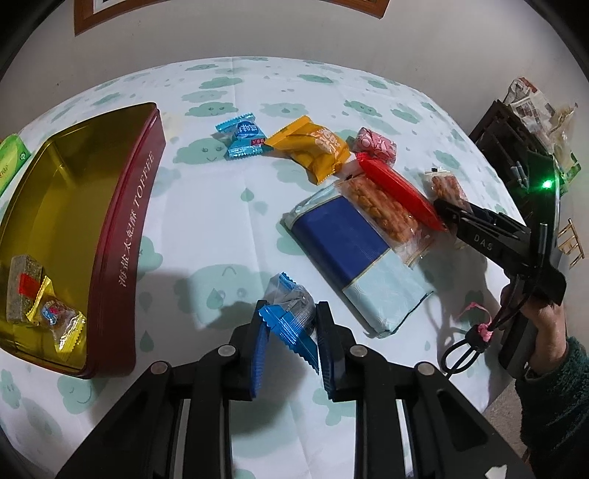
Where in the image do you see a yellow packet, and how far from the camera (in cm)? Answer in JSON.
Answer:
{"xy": [313, 147], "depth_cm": 19.4}

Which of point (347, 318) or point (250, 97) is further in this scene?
point (250, 97)

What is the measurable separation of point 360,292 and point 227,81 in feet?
1.211

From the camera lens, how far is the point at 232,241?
0.163 meters

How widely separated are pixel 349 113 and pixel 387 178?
0.174 meters

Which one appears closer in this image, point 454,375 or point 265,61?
point 454,375

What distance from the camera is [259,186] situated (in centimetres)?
19.0

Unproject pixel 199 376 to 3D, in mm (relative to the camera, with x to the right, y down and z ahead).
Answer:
(-31, 42, 62)

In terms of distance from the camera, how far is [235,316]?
14.0cm

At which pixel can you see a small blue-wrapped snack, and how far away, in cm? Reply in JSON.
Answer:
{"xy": [287, 321], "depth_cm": 10.4}

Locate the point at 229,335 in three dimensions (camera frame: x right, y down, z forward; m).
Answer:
(-0.041, 0.054, 0.133)

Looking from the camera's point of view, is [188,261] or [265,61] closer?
[188,261]

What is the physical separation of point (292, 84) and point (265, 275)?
1.104 ft

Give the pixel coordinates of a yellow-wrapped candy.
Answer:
(61, 321)

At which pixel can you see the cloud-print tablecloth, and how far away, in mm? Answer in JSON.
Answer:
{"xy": [206, 206], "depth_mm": 172}

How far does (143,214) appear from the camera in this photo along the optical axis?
15.2 centimetres

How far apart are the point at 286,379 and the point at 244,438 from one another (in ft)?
0.165

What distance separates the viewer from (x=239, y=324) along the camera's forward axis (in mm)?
138

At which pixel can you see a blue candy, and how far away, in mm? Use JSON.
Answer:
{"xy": [243, 136], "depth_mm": 190}

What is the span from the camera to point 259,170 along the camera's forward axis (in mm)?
199

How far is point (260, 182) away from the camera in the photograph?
193 mm

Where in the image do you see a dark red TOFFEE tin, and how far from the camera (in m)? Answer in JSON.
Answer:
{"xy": [125, 221], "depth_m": 0.121}

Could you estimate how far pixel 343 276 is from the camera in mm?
151
